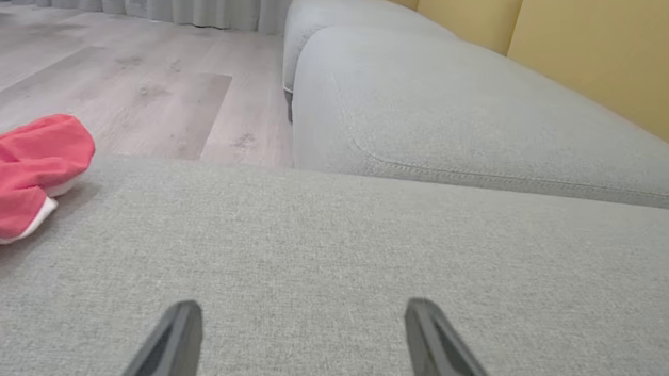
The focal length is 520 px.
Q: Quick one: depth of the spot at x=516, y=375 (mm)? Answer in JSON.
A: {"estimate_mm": 228}
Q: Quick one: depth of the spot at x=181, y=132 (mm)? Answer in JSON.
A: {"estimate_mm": 1611}
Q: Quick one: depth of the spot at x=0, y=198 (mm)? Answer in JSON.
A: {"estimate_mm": 260}
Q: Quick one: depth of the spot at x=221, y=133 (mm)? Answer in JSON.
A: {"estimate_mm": 1643}
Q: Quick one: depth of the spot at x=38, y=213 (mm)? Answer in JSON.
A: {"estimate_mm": 280}
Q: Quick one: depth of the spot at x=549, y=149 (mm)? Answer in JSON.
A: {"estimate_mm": 708}
